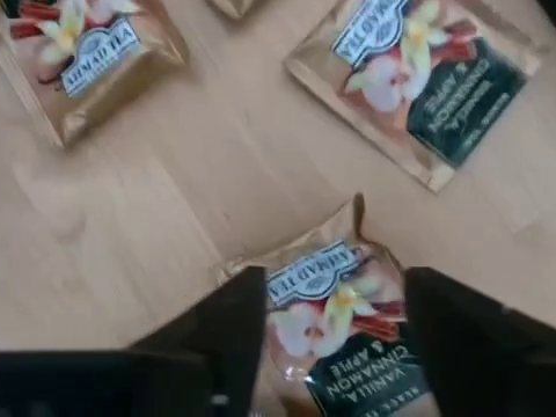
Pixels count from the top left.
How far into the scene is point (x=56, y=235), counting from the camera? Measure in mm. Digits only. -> 137
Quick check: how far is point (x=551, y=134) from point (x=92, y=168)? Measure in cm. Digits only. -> 16.6
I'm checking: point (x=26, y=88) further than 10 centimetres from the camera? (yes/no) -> yes
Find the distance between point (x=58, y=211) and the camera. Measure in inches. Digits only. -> 5.4
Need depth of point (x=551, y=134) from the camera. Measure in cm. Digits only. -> 12.8
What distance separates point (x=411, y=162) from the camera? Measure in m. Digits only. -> 0.129
